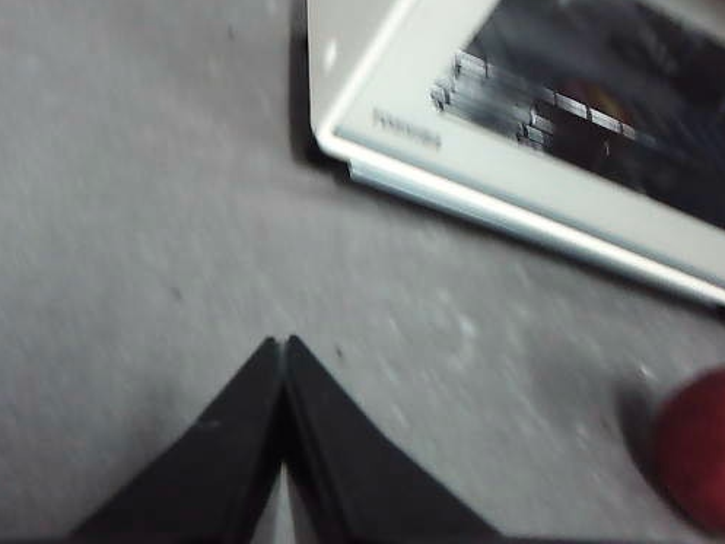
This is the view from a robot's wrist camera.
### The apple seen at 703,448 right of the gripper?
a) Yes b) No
a

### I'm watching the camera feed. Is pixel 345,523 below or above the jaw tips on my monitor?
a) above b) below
b

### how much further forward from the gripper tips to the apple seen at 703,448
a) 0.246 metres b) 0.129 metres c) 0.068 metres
b

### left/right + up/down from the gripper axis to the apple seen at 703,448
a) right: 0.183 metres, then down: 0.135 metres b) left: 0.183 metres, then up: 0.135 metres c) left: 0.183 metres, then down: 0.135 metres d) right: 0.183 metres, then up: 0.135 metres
a

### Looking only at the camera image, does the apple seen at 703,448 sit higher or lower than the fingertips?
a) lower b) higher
a

